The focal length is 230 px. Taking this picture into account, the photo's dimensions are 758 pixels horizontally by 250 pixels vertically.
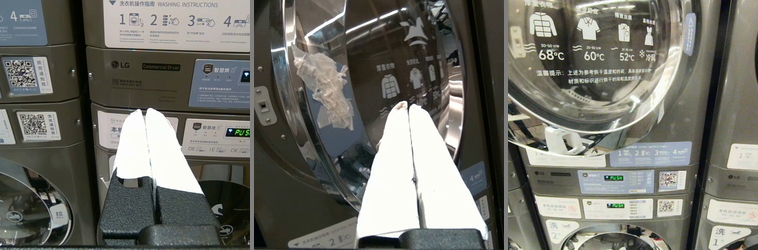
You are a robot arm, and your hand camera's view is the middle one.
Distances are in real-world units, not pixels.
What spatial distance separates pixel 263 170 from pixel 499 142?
66.7 cm

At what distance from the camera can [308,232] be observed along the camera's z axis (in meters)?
0.559

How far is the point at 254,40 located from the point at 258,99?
119mm

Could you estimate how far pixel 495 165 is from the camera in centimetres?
77.3

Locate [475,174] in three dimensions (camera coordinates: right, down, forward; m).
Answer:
(0.294, 0.149, 0.710)

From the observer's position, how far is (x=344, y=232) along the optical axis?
584mm

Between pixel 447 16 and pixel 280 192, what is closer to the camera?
pixel 280 192

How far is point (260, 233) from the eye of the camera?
0.558 meters

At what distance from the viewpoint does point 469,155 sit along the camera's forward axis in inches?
27.31

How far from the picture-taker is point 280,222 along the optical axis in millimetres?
540

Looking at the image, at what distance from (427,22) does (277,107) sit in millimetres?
403

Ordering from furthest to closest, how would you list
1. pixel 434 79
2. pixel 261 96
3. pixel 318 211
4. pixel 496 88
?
1. pixel 496 88
2. pixel 434 79
3. pixel 318 211
4. pixel 261 96

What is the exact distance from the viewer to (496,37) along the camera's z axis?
661 mm

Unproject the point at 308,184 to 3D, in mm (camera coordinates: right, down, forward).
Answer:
(-160, 138, 551)

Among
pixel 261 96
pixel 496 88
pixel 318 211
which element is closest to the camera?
pixel 261 96

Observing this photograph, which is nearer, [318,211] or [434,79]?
[318,211]

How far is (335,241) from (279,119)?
32.1cm

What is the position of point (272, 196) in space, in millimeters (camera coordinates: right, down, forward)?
(-234, 157, 529)

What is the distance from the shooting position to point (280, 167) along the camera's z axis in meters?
0.531

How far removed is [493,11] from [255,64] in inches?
24.25

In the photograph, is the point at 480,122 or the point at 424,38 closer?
the point at 424,38

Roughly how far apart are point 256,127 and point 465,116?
507mm

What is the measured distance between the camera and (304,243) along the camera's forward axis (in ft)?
1.823
